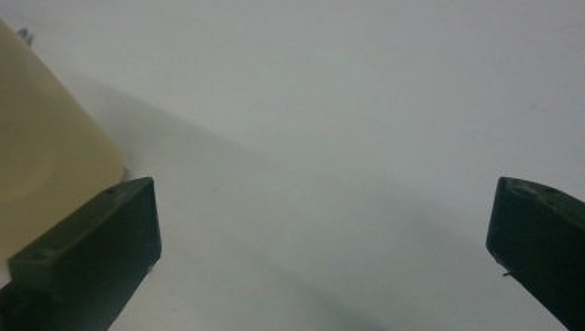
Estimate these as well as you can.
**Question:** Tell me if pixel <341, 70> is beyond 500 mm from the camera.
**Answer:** Nope.

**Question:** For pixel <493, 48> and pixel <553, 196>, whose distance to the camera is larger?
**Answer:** pixel <493, 48>

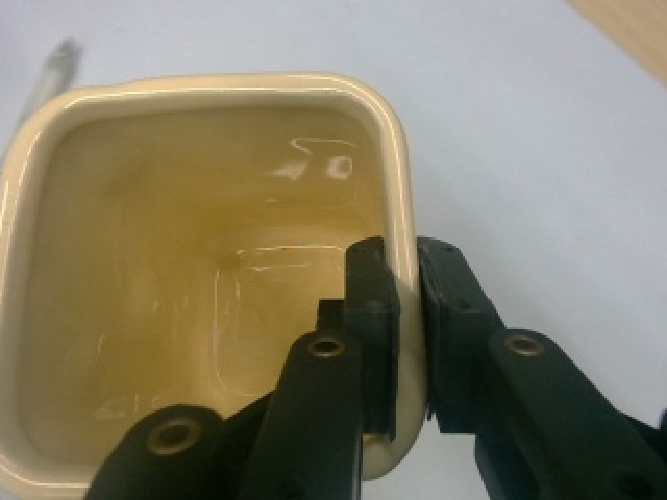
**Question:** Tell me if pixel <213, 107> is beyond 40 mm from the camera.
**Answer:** Yep.

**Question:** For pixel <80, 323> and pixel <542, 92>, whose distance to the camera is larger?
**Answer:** pixel <542, 92>

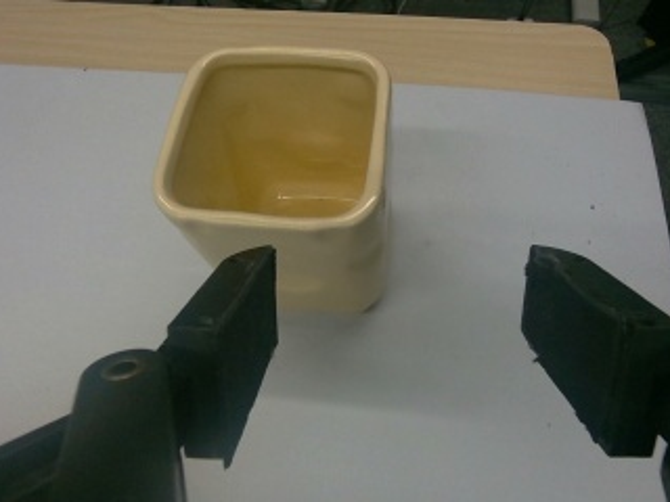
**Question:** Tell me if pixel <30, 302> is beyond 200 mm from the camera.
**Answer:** Yep.

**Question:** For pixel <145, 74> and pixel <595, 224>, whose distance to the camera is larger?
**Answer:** pixel <145, 74>

